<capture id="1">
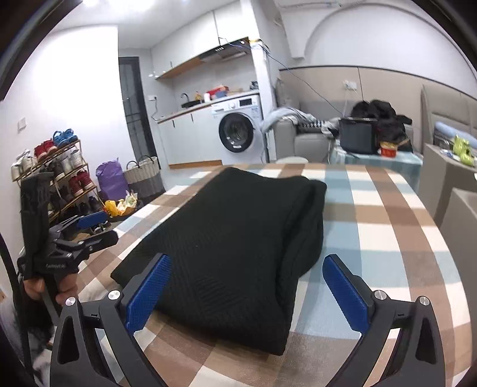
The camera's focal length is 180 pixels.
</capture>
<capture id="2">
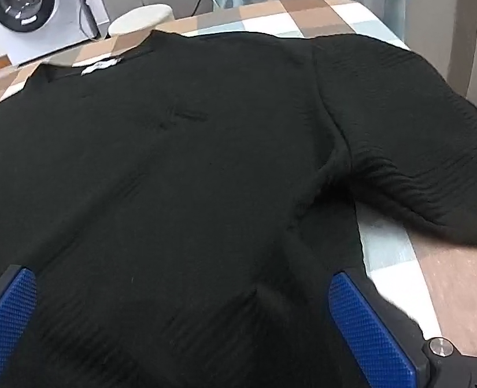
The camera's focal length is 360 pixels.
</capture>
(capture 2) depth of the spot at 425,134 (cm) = 27
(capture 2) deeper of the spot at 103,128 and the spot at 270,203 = spot at 103,128
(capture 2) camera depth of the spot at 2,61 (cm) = 208
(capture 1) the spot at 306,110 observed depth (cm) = 245
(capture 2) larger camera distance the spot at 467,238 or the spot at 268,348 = spot at 467,238
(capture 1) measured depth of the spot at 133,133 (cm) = 261
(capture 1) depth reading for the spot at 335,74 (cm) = 205
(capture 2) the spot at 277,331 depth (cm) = 19
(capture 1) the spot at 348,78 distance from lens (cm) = 200
